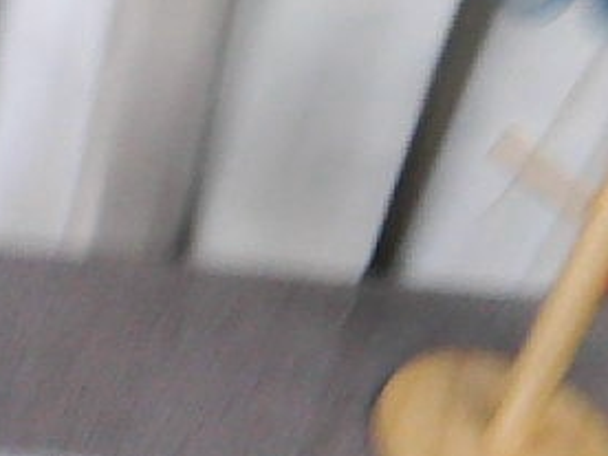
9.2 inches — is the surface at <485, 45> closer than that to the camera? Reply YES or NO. NO
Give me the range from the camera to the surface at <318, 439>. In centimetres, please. approx. 52.4 centimetres
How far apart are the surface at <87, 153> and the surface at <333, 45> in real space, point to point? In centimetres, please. approx. 14.6 centimetres
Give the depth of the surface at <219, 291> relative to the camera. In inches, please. approx. 24.1 inches
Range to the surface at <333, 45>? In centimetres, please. approx. 57.7 centimetres
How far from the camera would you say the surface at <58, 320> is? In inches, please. approx. 22.1 inches
